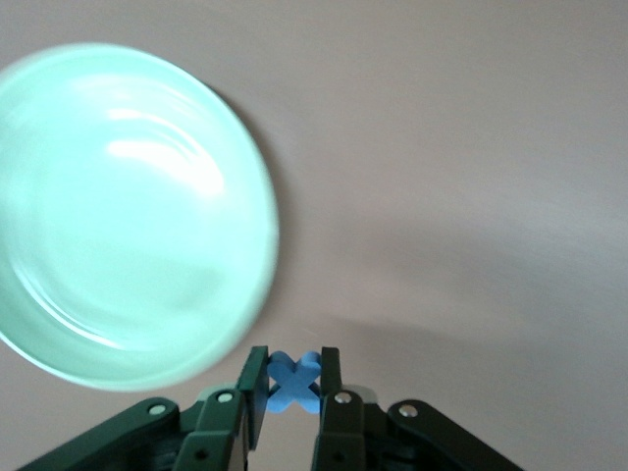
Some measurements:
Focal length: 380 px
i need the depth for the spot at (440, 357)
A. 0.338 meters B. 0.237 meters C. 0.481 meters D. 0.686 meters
B
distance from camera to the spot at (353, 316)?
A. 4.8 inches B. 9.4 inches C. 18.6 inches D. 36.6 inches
B
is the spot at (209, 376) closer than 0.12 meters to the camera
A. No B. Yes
A
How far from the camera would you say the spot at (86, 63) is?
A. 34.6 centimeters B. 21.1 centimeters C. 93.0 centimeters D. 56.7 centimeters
B
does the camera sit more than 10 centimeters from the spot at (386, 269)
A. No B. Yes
B
